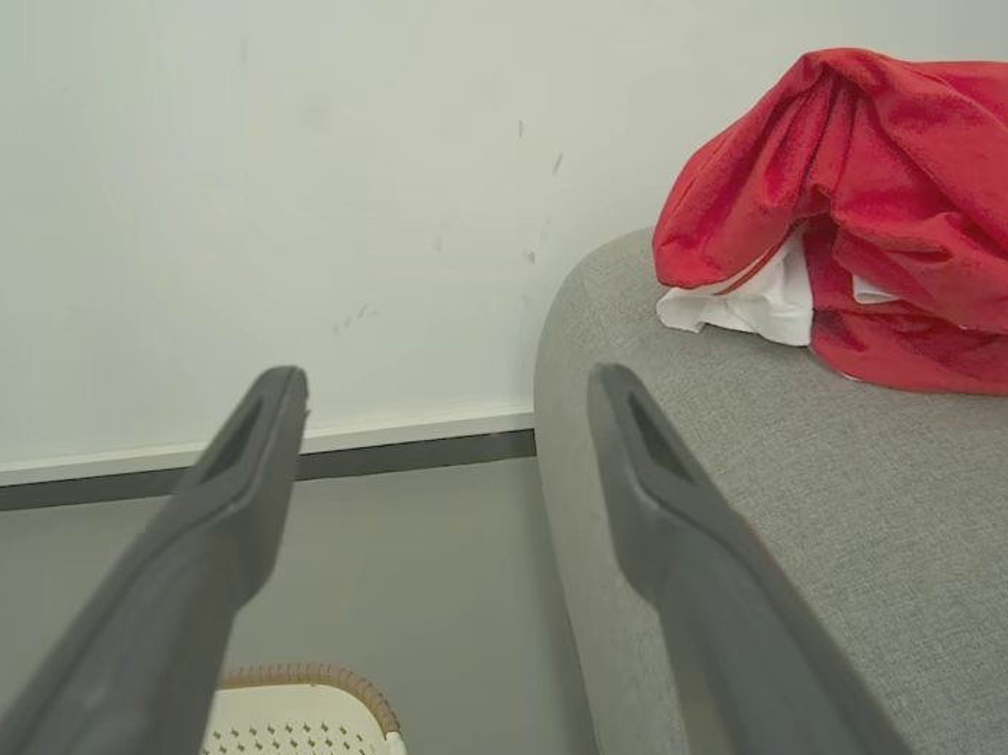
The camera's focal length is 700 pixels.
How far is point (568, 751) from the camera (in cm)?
54.6
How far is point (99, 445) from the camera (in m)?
0.801
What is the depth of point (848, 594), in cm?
25.1
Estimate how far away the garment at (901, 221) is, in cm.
30.1
